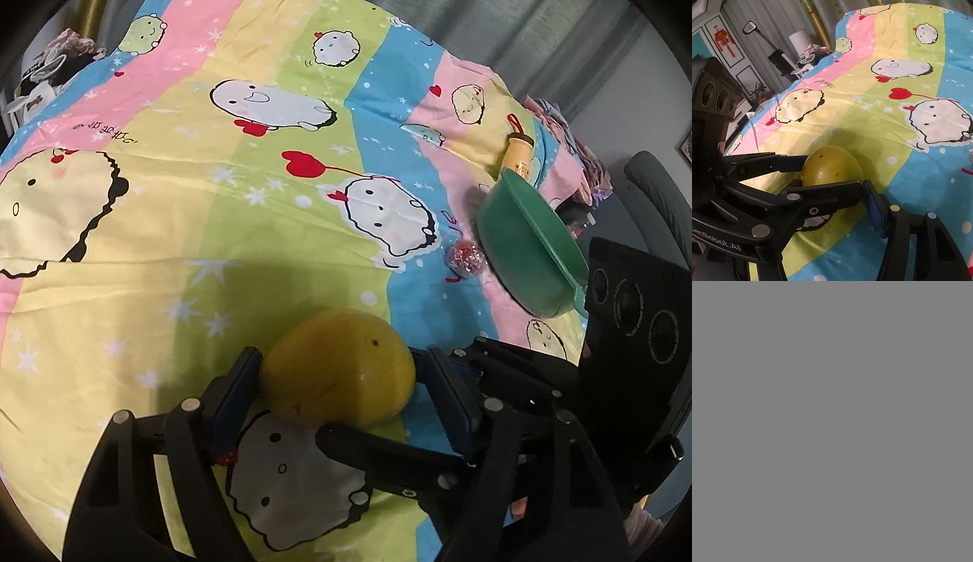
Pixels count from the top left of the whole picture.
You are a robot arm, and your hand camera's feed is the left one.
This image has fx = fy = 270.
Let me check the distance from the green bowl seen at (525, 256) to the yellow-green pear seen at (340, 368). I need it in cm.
22.4 cm.
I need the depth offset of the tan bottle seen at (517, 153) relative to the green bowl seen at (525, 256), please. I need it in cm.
22.2 cm.
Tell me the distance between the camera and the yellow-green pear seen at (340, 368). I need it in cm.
8.9 cm.
